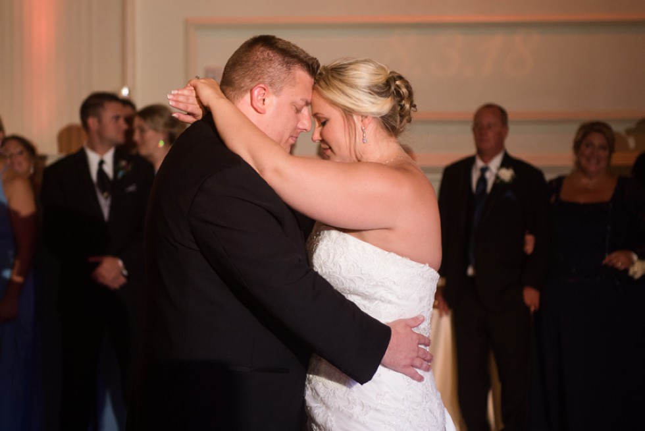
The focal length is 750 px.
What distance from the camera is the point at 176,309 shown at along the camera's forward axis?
7.22 feet

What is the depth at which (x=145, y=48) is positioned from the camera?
21.2ft

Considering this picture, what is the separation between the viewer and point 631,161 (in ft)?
20.1

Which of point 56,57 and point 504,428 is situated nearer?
point 504,428

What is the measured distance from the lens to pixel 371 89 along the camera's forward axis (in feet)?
8.47

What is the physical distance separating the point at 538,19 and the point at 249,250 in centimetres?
493

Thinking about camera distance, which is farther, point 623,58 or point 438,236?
point 623,58

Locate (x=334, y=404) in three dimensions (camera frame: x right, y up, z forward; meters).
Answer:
(0.04, -0.62, 2.46)

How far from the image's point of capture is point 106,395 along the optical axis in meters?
5.09

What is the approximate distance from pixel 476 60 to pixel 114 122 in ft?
10.1

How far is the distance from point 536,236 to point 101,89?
378 centimetres

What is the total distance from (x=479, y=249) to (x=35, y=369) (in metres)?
3.05

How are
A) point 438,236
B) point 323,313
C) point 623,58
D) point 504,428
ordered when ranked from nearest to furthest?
point 323,313, point 438,236, point 504,428, point 623,58

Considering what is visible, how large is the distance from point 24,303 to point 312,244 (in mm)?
2824

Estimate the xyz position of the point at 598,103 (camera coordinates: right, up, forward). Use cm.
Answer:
(233, 95, 633)

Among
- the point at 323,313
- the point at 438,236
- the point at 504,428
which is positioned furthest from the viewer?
the point at 504,428

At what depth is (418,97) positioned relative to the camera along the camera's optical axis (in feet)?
20.9

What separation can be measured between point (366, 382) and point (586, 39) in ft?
16.0

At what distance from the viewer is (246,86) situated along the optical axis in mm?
2430

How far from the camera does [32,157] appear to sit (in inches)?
226

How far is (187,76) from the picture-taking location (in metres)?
6.39

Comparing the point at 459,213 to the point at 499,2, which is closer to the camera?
the point at 459,213

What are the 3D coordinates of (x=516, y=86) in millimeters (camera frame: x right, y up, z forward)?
(1639, 1088, 6348)
